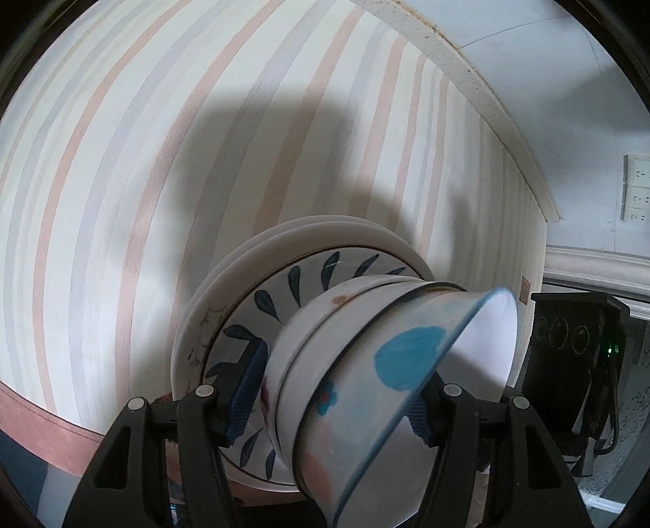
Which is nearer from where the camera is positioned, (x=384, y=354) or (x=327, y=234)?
(x=384, y=354)

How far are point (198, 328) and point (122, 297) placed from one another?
0.058 meters

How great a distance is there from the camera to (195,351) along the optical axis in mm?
111

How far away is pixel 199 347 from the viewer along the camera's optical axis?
112mm

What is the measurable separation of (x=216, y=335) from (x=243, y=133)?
12.1 cm

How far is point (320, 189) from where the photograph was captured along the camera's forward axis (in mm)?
162

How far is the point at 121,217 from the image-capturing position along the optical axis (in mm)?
105

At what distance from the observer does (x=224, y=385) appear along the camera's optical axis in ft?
0.265

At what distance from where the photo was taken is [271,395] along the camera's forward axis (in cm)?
9.0

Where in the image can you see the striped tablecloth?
(122, 163)

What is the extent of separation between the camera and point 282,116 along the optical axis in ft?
0.464

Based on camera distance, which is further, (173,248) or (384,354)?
(173,248)

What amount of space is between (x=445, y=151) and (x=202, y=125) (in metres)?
0.229

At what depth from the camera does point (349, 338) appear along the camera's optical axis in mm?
78

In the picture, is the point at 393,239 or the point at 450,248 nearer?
the point at 393,239

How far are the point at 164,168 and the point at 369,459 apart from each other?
0.165 metres

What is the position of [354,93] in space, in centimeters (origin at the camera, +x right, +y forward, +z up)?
(2.2, 16.3, 14.9)

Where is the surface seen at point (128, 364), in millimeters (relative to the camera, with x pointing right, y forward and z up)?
(-127, 114, -56)
